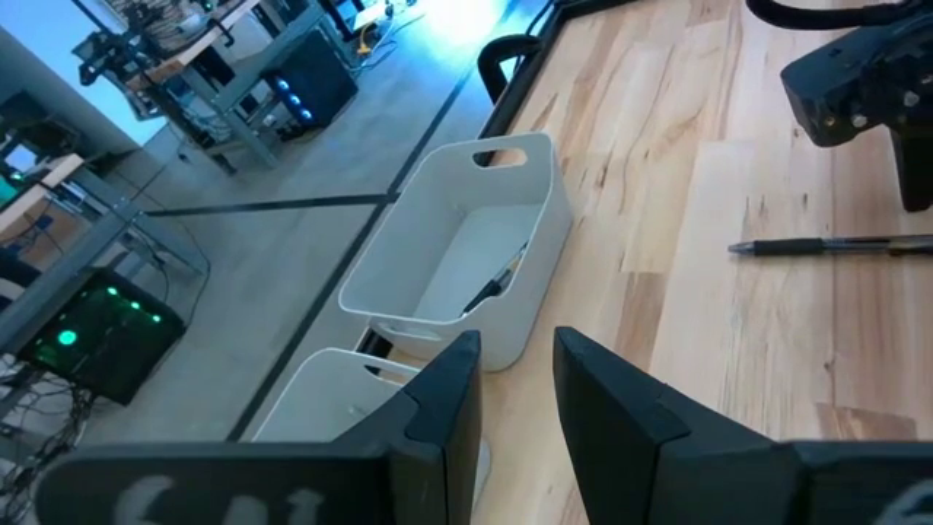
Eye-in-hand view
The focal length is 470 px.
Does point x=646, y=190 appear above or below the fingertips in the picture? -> above
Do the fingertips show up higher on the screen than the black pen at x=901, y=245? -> no
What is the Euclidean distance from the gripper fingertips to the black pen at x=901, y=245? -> 312 millimetres
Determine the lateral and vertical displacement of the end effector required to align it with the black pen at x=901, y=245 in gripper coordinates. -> 254 millimetres right, then 30 millimetres down
